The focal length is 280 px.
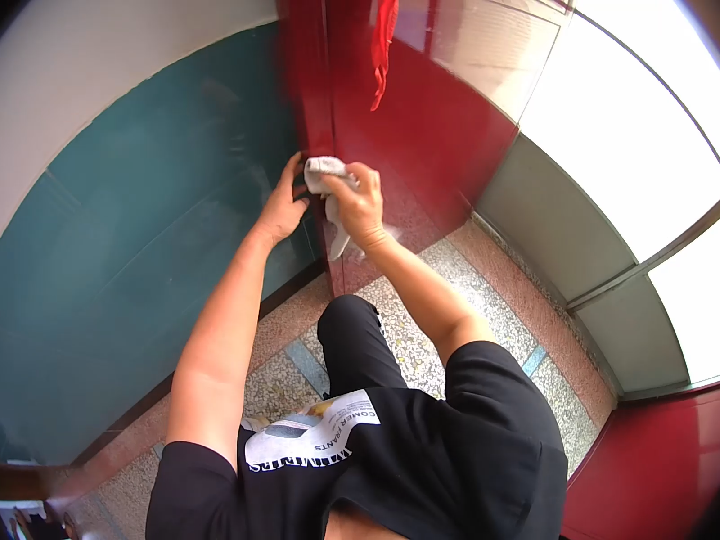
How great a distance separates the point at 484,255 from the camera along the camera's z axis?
1072 millimetres

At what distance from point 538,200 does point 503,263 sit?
0.32 meters

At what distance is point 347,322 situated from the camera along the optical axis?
530mm

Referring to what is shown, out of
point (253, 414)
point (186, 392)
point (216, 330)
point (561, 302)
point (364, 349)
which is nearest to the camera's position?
point (186, 392)

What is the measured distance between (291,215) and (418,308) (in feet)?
0.72

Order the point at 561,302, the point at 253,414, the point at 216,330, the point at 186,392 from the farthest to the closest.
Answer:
the point at 561,302 > the point at 253,414 > the point at 216,330 > the point at 186,392

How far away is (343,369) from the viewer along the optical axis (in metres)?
0.52

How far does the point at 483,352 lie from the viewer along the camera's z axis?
0.28m

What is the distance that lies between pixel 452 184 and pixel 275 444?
3.524 feet

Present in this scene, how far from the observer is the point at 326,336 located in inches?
21.87

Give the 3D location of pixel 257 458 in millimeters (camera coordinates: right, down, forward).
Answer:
(-104, 193, 221)

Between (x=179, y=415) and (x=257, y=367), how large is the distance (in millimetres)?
749

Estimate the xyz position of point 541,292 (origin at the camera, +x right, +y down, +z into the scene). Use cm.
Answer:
(78.0, 9.0, 99.9)

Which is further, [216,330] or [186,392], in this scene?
[216,330]

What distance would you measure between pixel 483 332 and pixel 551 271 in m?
0.89

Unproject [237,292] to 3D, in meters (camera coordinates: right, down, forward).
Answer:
(-0.144, 0.026, 0.303)

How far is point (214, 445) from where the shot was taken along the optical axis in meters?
0.19

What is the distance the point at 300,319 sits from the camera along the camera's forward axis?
0.98 meters

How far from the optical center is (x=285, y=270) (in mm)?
1017

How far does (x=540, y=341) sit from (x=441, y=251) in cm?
56.3

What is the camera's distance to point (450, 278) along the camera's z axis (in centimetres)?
103.5

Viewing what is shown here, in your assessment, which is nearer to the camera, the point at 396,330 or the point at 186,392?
the point at 186,392

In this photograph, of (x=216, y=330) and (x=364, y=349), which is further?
(x=364, y=349)
